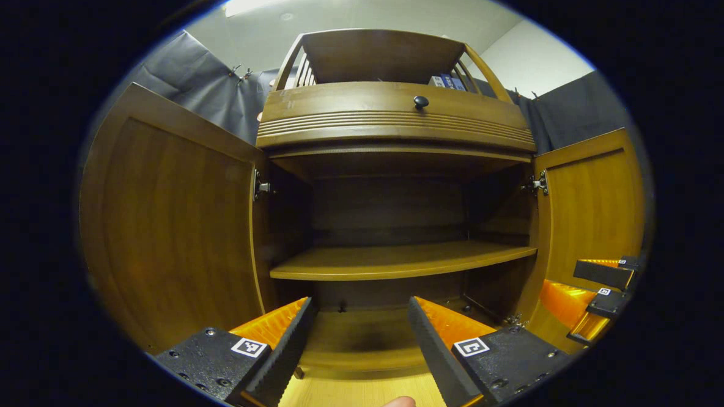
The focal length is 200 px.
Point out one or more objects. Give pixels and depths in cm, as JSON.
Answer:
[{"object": "wooden shoe cabinet", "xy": [398, 129], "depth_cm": 27.2}, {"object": "black knob", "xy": [421, 101], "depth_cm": 26.4}, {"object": "bare inner shelf", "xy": [398, 260], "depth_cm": 36.6}]

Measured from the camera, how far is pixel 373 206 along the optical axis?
0.63 metres

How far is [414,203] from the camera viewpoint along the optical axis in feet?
2.02

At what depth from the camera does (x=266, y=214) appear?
29.9 cm

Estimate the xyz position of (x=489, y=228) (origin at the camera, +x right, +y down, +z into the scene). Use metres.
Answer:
(0.368, 0.077, 0.474)

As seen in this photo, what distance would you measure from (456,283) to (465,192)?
0.37m

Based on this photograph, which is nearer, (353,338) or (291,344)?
(291,344)

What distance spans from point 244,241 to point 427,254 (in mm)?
357

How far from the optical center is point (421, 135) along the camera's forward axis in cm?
27.2

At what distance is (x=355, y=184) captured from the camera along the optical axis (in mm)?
635

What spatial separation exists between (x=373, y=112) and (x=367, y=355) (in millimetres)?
576

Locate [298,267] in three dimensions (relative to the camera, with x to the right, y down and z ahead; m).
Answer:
(-0.115, 0.131, 0.324)

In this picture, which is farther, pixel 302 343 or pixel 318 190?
pixel 318 190

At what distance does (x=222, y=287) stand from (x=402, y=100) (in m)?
0.40

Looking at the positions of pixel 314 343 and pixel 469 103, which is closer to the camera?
pixel 469 103

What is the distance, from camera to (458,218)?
1.974ft

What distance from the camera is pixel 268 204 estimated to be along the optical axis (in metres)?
0.30

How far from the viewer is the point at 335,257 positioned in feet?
1.39
